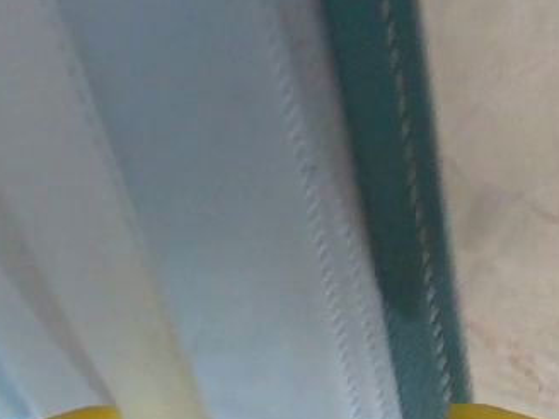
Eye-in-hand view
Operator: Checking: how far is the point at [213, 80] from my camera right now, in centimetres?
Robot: about 10.2cm
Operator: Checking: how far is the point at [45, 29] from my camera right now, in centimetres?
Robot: about 9.9cm
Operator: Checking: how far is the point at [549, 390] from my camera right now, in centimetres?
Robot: about 13.3cm
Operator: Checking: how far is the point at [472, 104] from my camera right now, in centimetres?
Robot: about 10.6cm
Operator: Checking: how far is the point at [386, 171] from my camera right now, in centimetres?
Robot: about 11.1cm
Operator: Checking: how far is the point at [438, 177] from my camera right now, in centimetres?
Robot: about 11.2cm
